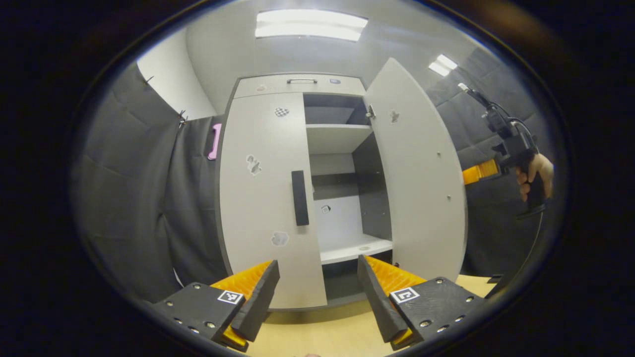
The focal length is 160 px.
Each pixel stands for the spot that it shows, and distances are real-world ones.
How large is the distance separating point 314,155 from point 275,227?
484 millimetres

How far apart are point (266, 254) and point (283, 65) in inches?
91.95

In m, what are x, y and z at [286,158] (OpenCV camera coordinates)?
(-0.078, -0.068, 0.417)

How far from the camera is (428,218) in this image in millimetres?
287

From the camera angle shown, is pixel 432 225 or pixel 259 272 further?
pixel 432 225

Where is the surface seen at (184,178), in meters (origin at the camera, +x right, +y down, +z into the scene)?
(-0.890, -0.023, 0.800)

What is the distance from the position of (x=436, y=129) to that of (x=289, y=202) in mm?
391

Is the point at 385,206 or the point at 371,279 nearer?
the point at 371,279

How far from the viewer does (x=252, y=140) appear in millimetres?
416

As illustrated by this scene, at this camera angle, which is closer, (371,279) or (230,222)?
(371,279)

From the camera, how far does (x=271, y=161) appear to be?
0.409m

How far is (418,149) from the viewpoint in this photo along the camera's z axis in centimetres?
30.4

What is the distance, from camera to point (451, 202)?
8.77 inches

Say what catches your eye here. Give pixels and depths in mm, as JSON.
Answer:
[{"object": "tall pale-grey double-door shoe cabinet", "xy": [297, 84], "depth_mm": 496}, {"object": "black vertical bar handle", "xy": [299, 198], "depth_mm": 365}]

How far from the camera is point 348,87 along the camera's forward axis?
1.713 feet

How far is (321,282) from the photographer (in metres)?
0.358

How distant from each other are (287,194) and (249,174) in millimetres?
118

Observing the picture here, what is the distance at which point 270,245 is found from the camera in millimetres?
365
